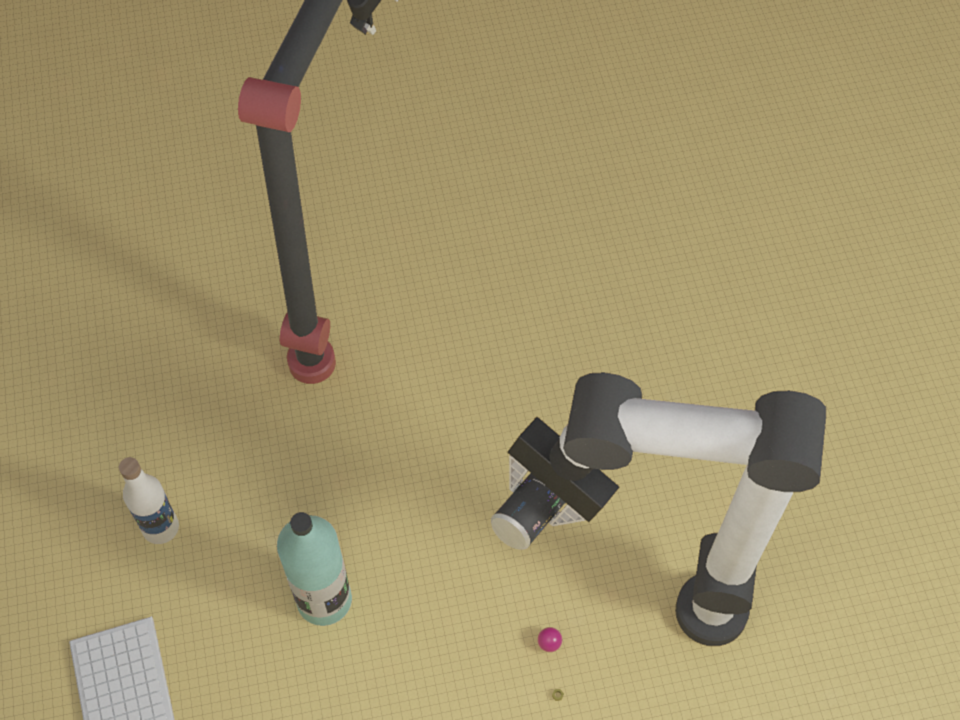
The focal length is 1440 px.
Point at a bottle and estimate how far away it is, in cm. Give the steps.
Position in the image: (314, 569)
Opposite edges: (287, 577), (342, 559)
Apparent span = √((342 - 287)² + (577 - 559)²) = 58 px
Physical span ≈ 8.3 cm
Depth = focal length · physical span / apparent span = 1440 · 8.3 / 58 = 206.1 cm
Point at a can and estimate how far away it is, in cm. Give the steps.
Position in the image: (525, 513)
Opposite edges: (502, 540), (547, 487)
Apparent span = √((547 - 502)² + (540 - 487)²) = 70 px
Physical span ≈ 9.6 cm
Depth = focal length · physical span / apparent span = 1440 · 9.6 / 70 = 197.5 cm
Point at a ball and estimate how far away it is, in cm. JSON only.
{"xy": [549, 639], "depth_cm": 220.2}
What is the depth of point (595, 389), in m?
1.788
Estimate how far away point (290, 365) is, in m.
2.449
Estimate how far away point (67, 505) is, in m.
2.362
